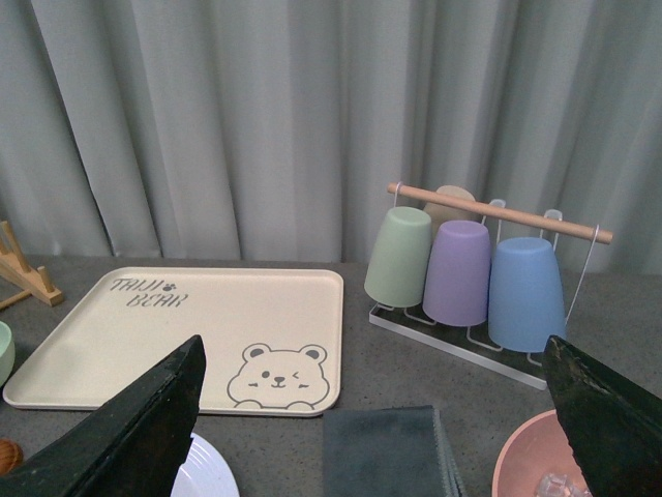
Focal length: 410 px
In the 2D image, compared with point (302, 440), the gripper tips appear higher.
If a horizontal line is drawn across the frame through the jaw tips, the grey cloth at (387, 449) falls below it.
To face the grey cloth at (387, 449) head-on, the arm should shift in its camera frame down.
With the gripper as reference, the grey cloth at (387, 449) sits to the right.
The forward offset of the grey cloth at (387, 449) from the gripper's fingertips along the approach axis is 0.17 m.
